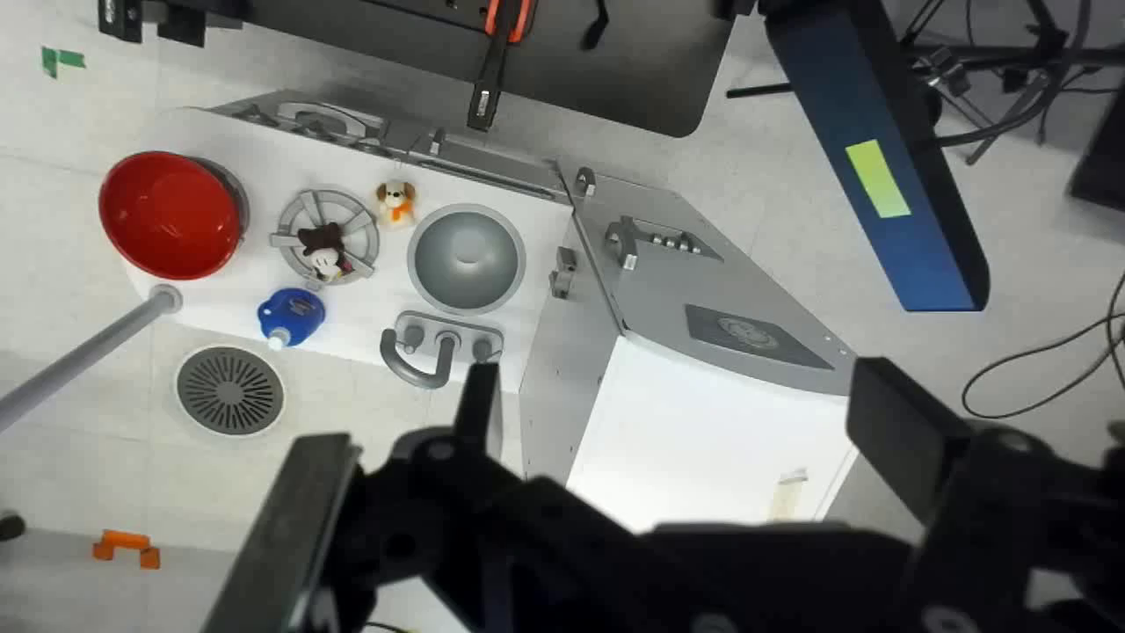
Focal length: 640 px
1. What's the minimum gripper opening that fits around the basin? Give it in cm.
15.4 centimeters
